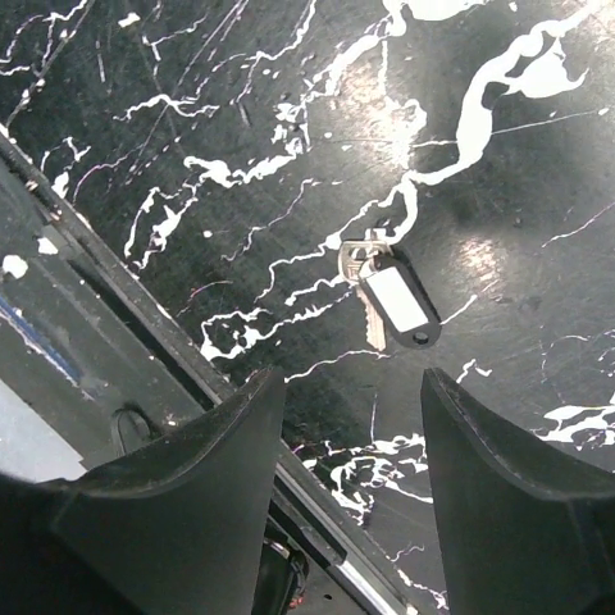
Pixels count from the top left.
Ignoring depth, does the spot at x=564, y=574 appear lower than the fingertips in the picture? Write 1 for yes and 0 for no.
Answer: 1
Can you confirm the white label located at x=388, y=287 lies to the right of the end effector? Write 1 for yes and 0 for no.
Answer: 1
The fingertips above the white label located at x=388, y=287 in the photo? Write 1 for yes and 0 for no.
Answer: 0
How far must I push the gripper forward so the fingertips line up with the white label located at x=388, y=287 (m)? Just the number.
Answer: 0.063
